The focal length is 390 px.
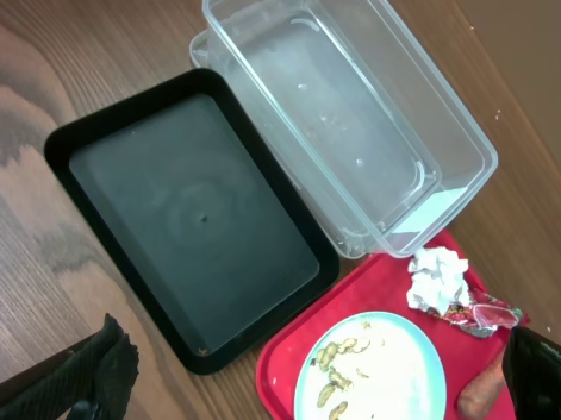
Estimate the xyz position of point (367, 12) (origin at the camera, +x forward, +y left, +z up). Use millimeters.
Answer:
(448, -103, 234)

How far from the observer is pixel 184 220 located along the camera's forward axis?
1.386 feet

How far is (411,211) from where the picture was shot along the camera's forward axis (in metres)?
0.48

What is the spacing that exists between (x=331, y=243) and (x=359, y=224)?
0.04m

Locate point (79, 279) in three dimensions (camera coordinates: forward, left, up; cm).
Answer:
(39.1, 19.2, -6.6)

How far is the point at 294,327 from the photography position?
1.392 ft

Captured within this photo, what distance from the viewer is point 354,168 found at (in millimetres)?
485

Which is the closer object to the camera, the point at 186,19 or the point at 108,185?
the point at 108,185

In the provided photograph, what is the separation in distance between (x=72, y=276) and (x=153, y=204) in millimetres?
101

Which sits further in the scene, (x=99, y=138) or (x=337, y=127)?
(x=337, y=127)

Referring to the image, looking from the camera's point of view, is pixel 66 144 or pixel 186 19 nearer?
pixel 66 144

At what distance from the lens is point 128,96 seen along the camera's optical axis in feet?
1.42

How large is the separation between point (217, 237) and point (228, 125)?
0.13 meters

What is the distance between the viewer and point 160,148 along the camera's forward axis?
43.2 centimetres

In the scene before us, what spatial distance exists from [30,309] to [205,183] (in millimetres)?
199

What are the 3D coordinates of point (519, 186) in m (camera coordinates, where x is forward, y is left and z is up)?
(0.550, -0.363, 0.036)

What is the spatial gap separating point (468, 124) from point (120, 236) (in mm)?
393

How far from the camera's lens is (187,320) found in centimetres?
40.6

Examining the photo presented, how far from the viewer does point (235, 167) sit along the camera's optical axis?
447mm

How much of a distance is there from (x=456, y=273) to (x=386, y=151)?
17.8 centimetres

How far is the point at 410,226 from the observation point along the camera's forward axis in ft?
1.39
